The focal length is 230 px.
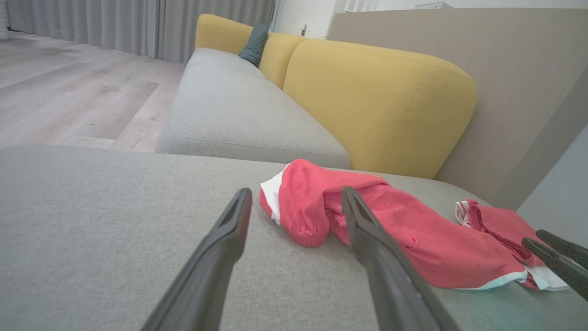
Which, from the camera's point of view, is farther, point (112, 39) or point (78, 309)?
point (112, 39)

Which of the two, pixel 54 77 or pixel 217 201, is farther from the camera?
pixel 54 77

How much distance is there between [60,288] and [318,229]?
0.741 ft

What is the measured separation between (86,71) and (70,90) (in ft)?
1.79

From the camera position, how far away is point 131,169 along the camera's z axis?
31.5 centimetres

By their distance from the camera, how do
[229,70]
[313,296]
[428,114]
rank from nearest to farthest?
[313,296]
[428,114]
[229,70]

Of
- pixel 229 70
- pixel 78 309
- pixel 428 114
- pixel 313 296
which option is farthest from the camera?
pixel 229 70

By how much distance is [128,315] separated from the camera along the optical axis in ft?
0.52

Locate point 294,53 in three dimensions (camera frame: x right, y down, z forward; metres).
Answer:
(0.006, -0.718, 1.471)

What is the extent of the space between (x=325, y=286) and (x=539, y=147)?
0.80 m

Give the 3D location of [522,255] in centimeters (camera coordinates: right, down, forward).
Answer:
(34.6, 13.6, 32.0)

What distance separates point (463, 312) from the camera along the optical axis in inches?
9.40

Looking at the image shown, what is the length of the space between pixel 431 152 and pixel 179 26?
3475mm

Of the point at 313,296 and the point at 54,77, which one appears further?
the point at 54,77

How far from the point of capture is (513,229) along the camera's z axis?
371mm

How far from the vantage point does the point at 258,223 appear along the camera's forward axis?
272 millimetres

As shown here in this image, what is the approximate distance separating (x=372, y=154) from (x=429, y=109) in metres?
0.20

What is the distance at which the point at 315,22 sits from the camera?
1.96 m

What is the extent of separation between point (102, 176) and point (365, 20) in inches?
59.86

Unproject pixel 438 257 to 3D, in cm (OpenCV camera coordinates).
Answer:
(15.8, 10.1, 24.0)

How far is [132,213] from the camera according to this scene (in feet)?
0.79

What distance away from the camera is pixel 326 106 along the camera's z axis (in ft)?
3.28

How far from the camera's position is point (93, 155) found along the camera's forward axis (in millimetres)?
332
